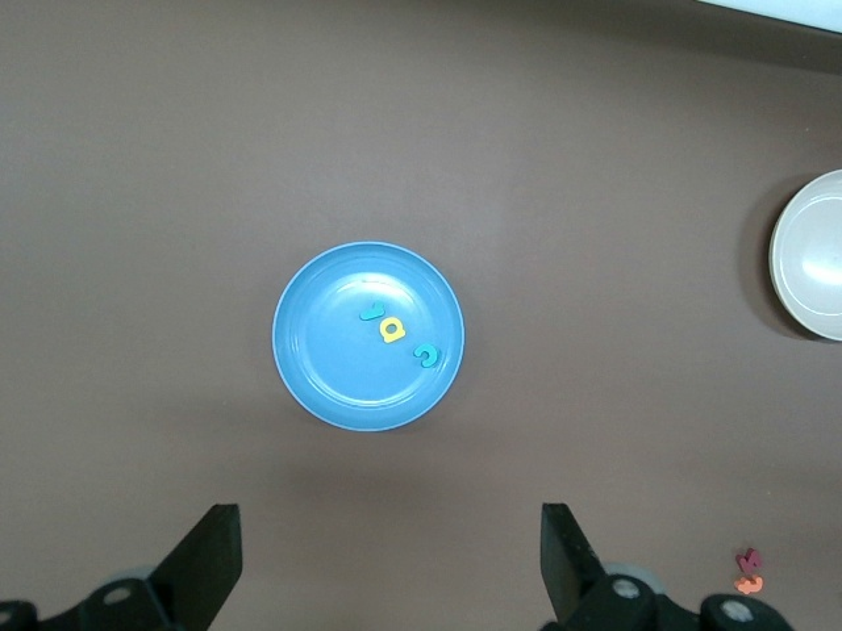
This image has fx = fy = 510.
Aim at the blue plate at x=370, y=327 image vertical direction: Up
